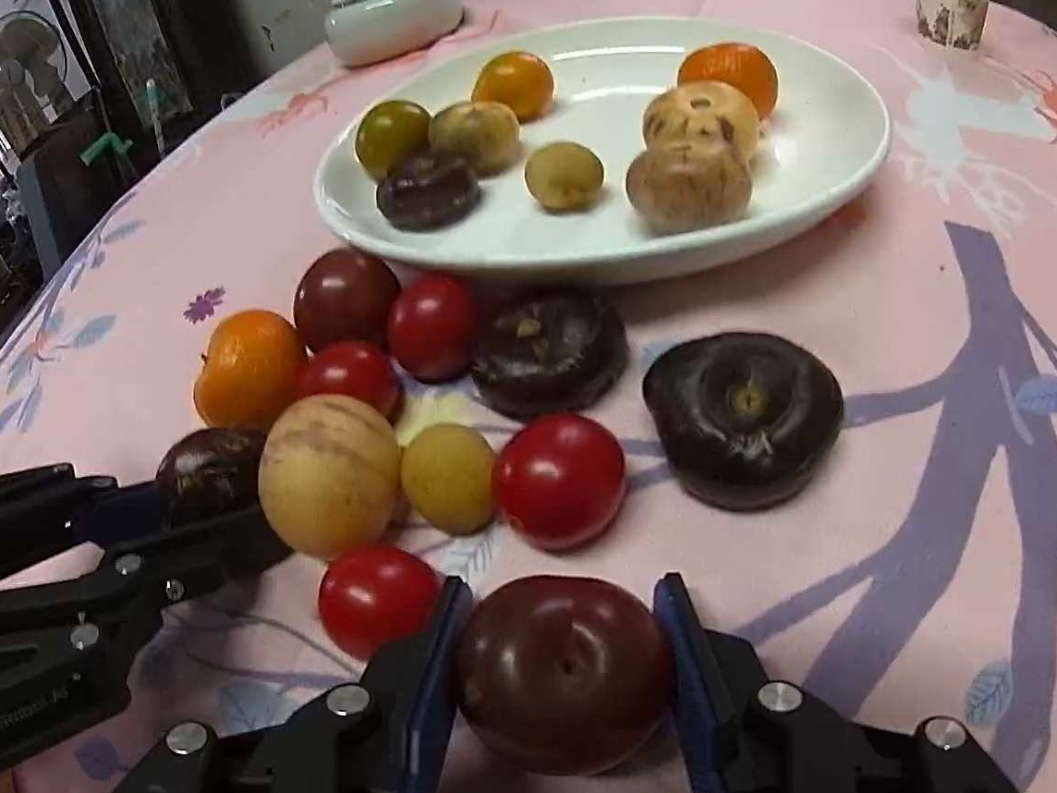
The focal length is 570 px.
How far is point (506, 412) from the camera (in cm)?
16.2
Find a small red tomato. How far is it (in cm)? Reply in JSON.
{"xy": [561, 472], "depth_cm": 12.4}
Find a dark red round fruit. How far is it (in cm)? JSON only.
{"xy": [565, 681], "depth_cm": 8.6}
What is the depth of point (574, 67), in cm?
28.3
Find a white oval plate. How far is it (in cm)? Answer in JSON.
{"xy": [828, 134], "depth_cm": 20.4}
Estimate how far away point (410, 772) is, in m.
0.068
